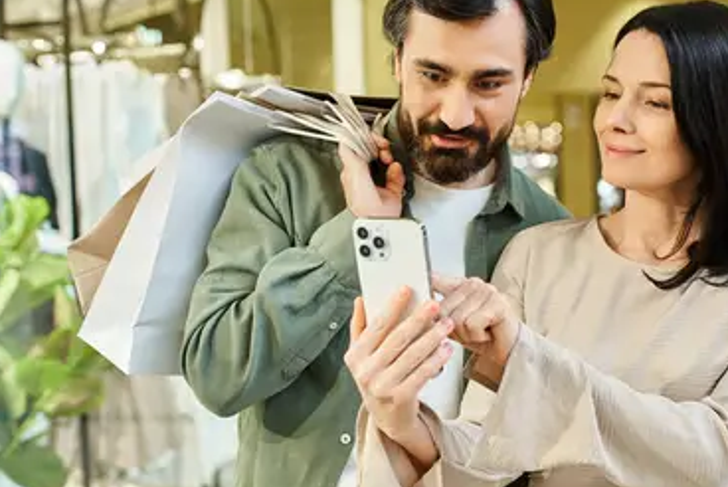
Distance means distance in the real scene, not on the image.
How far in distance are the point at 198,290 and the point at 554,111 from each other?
15.0 metres

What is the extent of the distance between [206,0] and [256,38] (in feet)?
1.74

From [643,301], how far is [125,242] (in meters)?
0.55

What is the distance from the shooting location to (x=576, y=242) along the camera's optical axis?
1.19 metres

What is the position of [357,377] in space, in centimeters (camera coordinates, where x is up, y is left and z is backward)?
(-11, 1, -91)

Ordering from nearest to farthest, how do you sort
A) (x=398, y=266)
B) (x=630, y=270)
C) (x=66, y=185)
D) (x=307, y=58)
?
(x=398, y=266)
(x=630, y=270)
(x=66, y=185)
(x=307, y=58)

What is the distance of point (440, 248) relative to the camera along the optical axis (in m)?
1.35

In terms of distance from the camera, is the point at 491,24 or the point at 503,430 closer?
the point at 503,430

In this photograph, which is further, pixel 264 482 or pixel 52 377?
pixel 52 377

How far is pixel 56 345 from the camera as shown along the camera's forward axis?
3225 millimetres

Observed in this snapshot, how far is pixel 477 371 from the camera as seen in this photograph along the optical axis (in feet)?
3.39

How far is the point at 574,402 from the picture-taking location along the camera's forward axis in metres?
0.94

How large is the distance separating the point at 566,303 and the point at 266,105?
403mm

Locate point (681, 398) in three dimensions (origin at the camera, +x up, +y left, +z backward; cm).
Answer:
(-15, -30, -107)

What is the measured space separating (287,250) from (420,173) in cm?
19

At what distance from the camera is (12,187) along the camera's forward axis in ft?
11.1

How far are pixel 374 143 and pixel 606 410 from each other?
1.38 feet

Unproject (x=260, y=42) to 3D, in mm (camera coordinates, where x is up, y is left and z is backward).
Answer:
(1012, 522, -5760)

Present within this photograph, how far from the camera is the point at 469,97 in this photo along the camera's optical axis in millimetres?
1229

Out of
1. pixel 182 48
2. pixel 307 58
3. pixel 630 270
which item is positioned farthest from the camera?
pixel 307 58

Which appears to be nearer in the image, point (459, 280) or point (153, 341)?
point (459, 280)

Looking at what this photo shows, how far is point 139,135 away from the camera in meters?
4.41

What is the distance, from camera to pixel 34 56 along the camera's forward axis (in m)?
4.00
